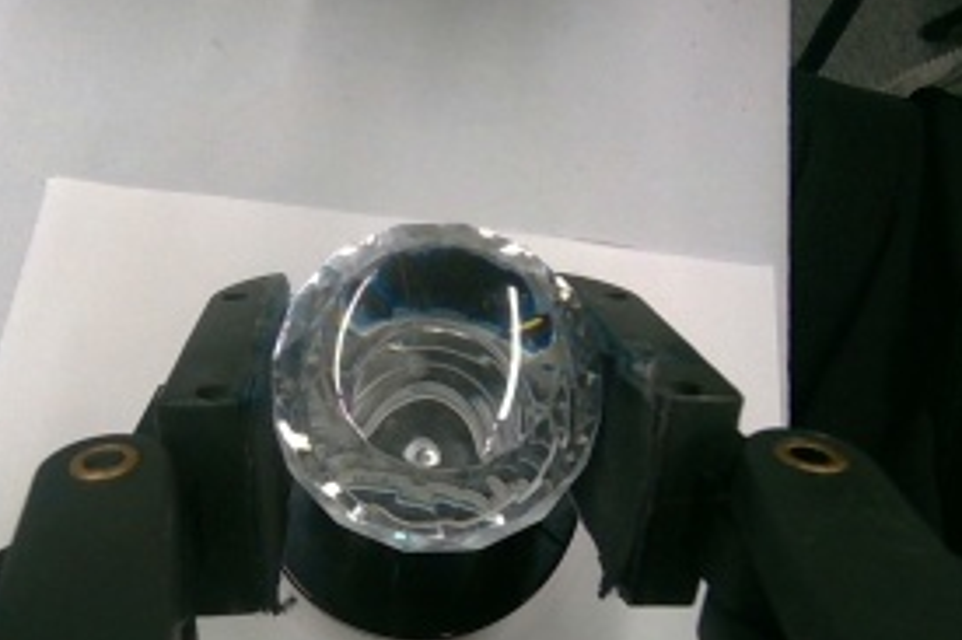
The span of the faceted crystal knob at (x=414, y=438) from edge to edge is 3.7 cm.
